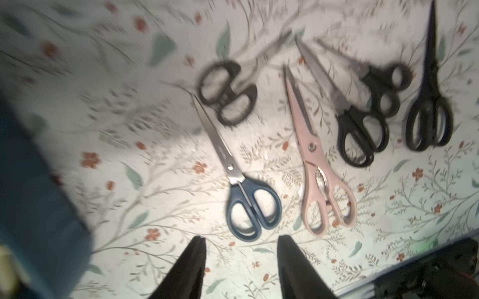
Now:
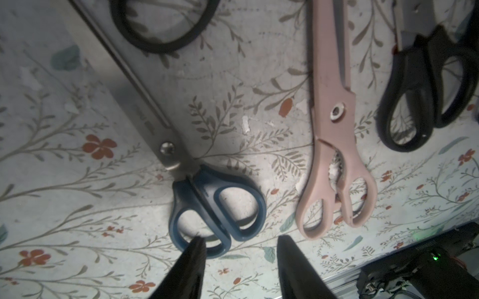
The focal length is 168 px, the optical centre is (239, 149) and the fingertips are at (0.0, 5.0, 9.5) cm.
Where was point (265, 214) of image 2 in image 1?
[281, 213]
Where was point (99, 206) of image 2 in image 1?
[192, 201]
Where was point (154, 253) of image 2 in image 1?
[213, 239]
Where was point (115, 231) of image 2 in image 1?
[196, 219]
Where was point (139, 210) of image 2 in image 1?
[210, 205]
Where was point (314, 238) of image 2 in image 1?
[319, 237]
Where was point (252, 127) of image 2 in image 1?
[269, 156]
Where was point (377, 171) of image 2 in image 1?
[352, 183]
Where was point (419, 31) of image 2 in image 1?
[344, 108]
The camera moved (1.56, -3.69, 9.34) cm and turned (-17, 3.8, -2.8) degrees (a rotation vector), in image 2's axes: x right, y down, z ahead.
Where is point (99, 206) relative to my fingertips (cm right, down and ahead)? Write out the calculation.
In image 1: (192, 201)
Lens distortion: small
With the camera's turn undone = (192, 201) rotated by (17, -3.8, 2.8) degrees = (181, 148)
Shift in x = 181 - 99 = 82 px
Pixels from centre = 181 - 239 = -58 px
Depth = (focal length × move right - pixels from centre × move ahead) / shift = (168 × 1.56 - (-58) × 9.34) / 82 = (262.08 - (-541.72)) / 82 = 803.8 / 82 = 9.8 cm
Right of the camera = (x - centre x) × depth / focal length = (99 - 239) × 9.8 / 168 = -8.2 cm
Down from the camera = (y - centre y) × depth / focal length = (206 - 149) × 9.8 / 168 = 3.3 cm
Offset = (right, down, depth) - fingertips = (-8.2, 3.3, 9.8) - (0.0, 5.0, 9.5) = (-8.2, -1.7, 0.3) cm
Would closing now pinch that exact spot? no
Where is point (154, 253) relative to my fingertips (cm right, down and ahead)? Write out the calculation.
In image 1: (213, 239)
Lens distortion: small
With the camera's turn undone = (213, 239) rotated by (17, -3.8, 2.8) degrees = (202, 181)
Shift in y = 181 - 253 = -72 px
Pixels from centre = 181 - 149 = 32 px
Depth = (focal length × move down - pixels from centre × move ahead) / shift = (168 × (-3.69) - 32 × 9.34) / (-72) = (-619.92 - 298.88) / (-72) = -918.8 / (-72) = 12.8 cm
Right of the camera ≈ -6.5 cm
Down from the camera ≈ 7.5 cm
Offset = (right, down, depth) - fingertips = (-6.5, 7.5, 12.8) - (0.0, 5.0, 9.5) = (-6.5, 2.5, 3.3) cm
Would closing now pinch that exact spot? no
